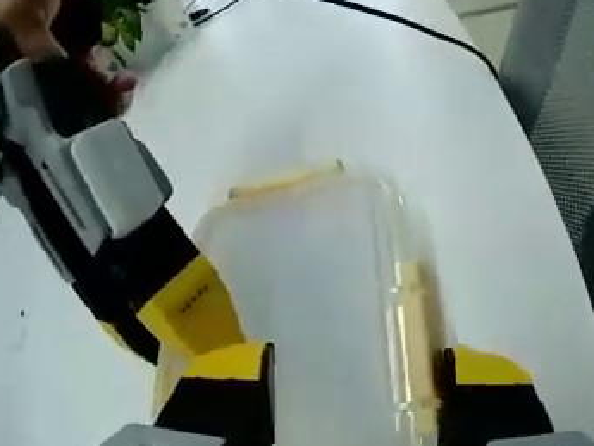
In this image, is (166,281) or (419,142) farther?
(419,142)

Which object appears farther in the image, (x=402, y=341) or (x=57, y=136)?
(x=402, y=341)

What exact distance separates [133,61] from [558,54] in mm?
754

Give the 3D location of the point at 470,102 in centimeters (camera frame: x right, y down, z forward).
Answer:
(13.1, -9.1, 24.3)

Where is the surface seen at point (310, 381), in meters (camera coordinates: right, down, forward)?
(0.005, 0.088, 0.189)

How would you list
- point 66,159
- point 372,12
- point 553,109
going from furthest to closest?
1. point 372,12
2. point 553,109
3. point 66,159

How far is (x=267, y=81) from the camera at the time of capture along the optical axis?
389 mm

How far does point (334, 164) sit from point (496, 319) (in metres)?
0.161

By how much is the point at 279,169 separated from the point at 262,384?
22.2 cm

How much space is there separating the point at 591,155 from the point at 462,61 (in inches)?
5.86

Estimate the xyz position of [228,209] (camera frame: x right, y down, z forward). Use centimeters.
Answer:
(-5.7, -1.0, 29.5)

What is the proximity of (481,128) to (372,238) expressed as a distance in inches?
4.39

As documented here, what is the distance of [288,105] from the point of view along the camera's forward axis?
34.1cm

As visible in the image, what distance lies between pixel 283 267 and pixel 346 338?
68 mm

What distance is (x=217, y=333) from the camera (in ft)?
0.360

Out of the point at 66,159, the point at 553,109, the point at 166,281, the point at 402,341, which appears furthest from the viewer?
the point at 553,109

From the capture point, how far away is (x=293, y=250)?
24.3 centimetres

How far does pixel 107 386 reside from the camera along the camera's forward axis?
25.1cm

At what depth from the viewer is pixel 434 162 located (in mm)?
230

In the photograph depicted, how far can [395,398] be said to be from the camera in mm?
164

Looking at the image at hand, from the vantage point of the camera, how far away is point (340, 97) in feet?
1.032

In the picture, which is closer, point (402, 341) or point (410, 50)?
point (402, 341)

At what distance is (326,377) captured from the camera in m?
0.186
